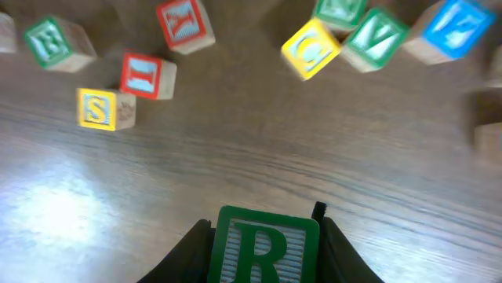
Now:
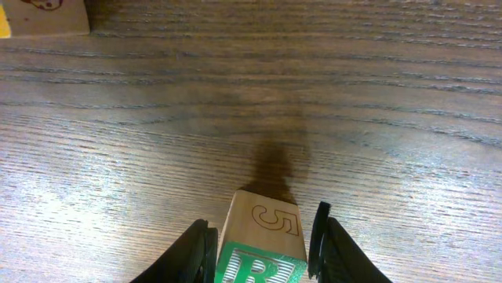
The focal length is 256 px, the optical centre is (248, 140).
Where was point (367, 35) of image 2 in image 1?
[236, 141]
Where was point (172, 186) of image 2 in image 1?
[152, 194]
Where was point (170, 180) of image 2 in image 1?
[152, 190]
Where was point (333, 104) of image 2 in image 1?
[224, 165]
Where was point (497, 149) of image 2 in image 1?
[291, 193]
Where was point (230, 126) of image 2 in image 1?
[182, 169]
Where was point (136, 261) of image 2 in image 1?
[124, 235]
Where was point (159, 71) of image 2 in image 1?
[157, 142]
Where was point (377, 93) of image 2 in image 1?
[241, 163]
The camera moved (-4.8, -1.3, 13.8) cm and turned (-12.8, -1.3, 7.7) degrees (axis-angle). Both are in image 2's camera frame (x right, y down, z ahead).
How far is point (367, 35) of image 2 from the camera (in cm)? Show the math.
Same point in image 1: (236, 141)
Lens distortion: small
With the camera's turn undone = (236, 141) rotated by (12.8, 1.3, -7.7) degrees = (238, 84)
Parallax in x = 238 − 367 = -129 px
Pixels from centre = 238 − 248 = -10 px
Depth = (focal length × move right − pixels from centre × move ahead) / parallax = (256 × (-4.8) − (-10) × 13.8) / (-129) = (-1228.8 − (-138)) / (-129) = -1090.8 / (-129) = 8.5 cm
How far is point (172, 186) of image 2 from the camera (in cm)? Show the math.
Same point in image 1: (152, 194)
Lens distortion: small
With the camera's turn undone = (152, 194) rotated by (12.8, 1.3, -7.7) degrees = (165, 147)
Parallax in y = 147 − 186 = -39 px
Pixels from centre = 147 − 140 = 7 px
Depth = (focal length × move down − pixels from centre × move ahead) / parallax = (256 × (-1.3) − 7 × 13.8) / (-39) = (-332.8 − 96.6) / (-39) = -429.4 / (-39) = 11.0 cm
